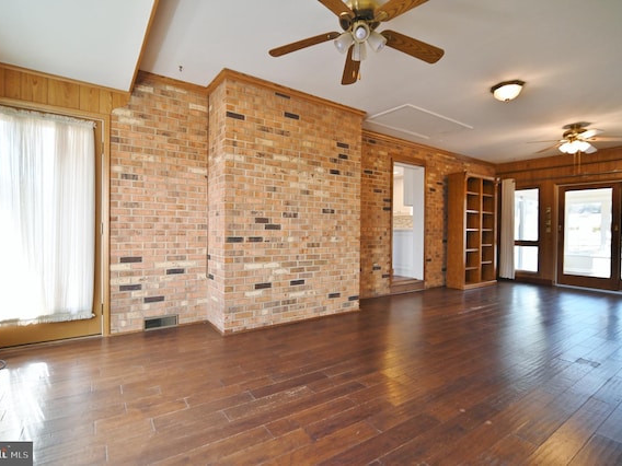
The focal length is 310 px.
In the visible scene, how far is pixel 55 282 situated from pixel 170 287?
3.32 feet

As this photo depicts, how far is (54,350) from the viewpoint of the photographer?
275 centimetres

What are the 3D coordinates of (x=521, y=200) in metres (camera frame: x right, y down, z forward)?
(4.91, -0.76, 7.25)

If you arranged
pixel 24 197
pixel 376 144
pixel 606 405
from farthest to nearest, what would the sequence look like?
1. pixel 376 144
2. pixel 24 197
3. pixel 606 405

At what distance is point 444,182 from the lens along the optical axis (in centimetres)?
637

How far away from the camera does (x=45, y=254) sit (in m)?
2.86

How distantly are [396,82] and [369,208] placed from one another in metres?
2.12

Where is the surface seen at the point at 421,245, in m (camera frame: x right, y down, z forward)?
(2.15, 0.24, 6.06)

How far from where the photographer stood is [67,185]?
2.95 m

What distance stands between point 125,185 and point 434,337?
361 centimetres

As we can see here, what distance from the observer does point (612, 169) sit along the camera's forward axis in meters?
5.95

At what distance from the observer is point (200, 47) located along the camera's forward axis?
275 centimetres

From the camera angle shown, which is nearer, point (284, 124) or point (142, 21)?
point (142, 21)

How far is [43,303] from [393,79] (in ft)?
13.5

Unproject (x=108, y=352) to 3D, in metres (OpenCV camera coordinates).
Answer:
(-1.81, 1.07, 2.74)

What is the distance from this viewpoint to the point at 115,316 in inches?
124

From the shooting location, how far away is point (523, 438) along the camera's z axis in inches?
66.8

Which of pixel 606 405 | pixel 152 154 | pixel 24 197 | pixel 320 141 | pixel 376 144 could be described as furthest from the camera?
pixel 376 144

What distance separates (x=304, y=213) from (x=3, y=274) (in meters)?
2.91

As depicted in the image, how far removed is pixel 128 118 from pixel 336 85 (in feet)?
7.42

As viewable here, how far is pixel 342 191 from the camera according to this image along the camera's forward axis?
13.5 feet

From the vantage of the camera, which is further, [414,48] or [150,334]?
[150,334]
